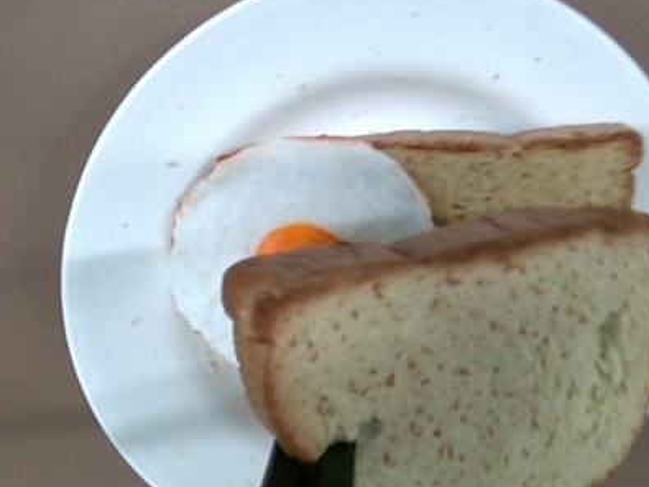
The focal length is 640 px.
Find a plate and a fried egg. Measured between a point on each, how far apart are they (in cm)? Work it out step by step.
Plate: pixel (375, 45), depth ≈ 20.4 cm
Fried egg: pixel (286, 193), depth ≈ 20.9 cm
Difference across the image ≈ 5.5 cm
Depth difference = 20.9 - 20.4 = 0.5 cm
Total distance = √(difference across the image² + depth difference²) = √(5.5² + 0.5²) = 5.5 cm
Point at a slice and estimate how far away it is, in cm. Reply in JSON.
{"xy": [483, 352], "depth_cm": 16.5}
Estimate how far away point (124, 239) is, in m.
0.213
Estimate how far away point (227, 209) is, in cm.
21.0
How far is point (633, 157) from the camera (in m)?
0.205
